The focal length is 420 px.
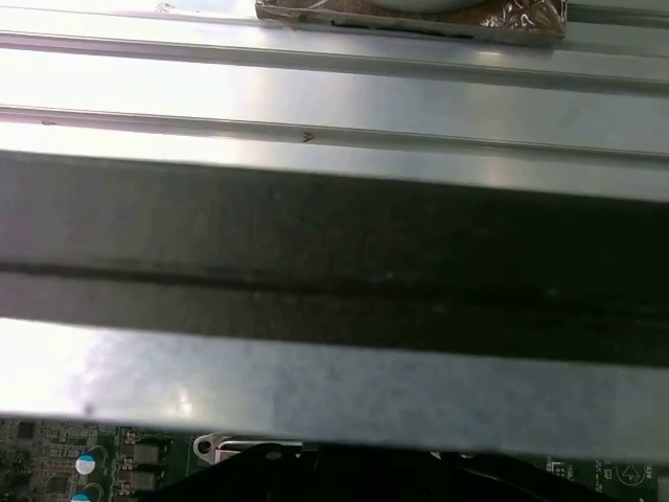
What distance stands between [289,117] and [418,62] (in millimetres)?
73

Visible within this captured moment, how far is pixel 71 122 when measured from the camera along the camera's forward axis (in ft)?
0.691

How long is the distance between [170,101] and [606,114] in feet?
0.742

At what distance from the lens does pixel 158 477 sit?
0.167 metres

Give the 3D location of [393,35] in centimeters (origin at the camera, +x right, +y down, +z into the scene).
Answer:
(3.2, -11.6, 21.6)

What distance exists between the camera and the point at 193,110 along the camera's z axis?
0.212m

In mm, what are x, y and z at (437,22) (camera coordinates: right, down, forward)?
(53, -118, 208)

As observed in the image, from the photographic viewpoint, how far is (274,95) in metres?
0.214

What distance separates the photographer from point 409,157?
0.213 metres

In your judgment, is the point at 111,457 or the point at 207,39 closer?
the point at 111,457

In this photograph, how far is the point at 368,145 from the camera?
216 mm

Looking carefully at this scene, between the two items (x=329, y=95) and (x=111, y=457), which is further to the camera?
(x=329, y=95)

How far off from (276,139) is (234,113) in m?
0.025

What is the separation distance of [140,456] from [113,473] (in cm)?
1.7

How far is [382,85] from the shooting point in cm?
21.4

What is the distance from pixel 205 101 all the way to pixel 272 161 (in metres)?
0.047

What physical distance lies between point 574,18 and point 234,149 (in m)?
0.194

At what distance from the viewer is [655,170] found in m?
0.212

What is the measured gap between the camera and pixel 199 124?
0.212 meters

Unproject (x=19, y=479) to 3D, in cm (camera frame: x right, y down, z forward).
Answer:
(-12.8, 9.2, 16.8)
